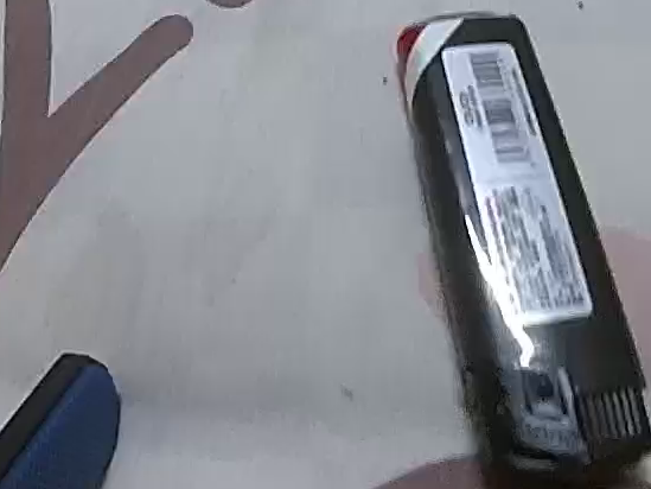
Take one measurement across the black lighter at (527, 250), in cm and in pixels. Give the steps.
Physical span ≈ 2.3 cm
Edges: (439, 272), (598, 233)
Span in the image = √((598 − 439)² + (272 − 233)²) = 164 px
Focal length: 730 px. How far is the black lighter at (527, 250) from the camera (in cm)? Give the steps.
Distance = focal length × physical span / span in the image = 730 × 2.3 / 164 = 10.2 cm
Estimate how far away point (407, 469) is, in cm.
9.1
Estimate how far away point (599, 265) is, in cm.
10.0
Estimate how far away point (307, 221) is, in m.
0.11
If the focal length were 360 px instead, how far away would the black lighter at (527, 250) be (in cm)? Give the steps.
Distance = focal length × physical span / span in the image = 360 × 2.3 / 164 = 5.0 cm
